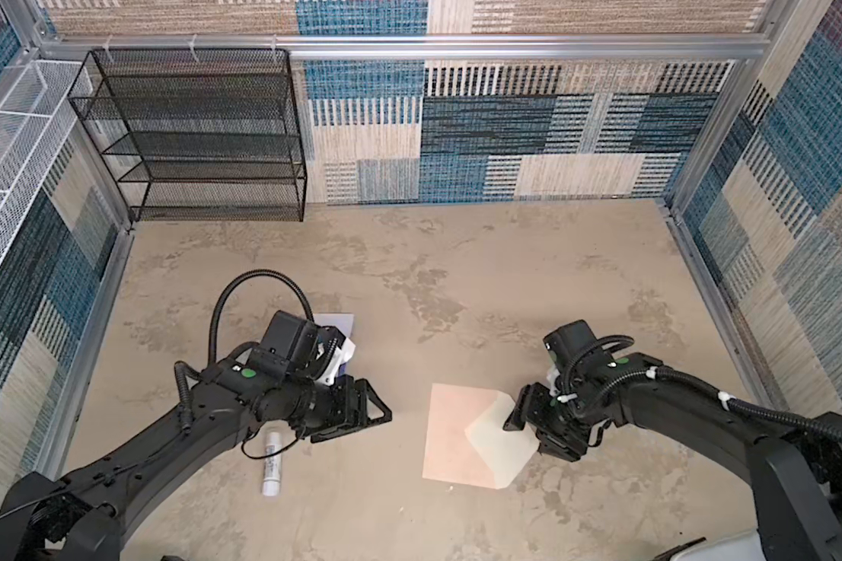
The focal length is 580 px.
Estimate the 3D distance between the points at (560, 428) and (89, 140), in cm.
96.0
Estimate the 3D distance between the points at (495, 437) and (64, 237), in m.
0.830
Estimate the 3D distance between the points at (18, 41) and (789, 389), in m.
1.367
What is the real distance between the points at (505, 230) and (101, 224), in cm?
83.0
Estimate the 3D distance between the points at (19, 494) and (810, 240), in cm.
105.9
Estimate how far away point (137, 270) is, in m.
1.137
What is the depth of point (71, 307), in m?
1.062
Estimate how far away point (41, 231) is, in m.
0.978
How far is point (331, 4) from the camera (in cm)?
92.1
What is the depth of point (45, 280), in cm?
98.4
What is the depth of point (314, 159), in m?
1.167
